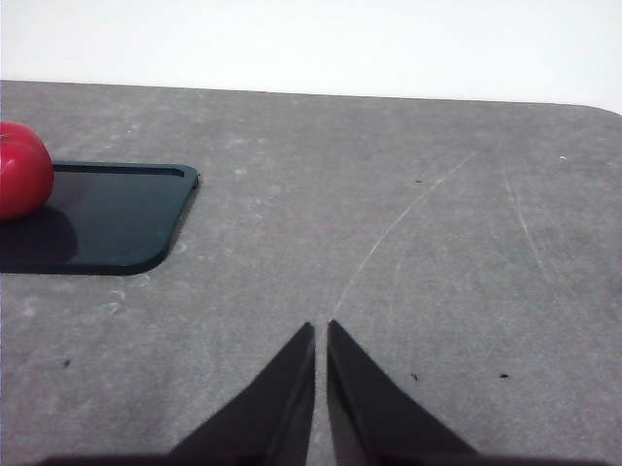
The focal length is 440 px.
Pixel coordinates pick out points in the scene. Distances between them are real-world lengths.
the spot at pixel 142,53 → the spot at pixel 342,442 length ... 68.7cm.
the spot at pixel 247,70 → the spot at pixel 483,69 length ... 36.1cm.
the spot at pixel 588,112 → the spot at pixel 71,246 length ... 72.9cm.
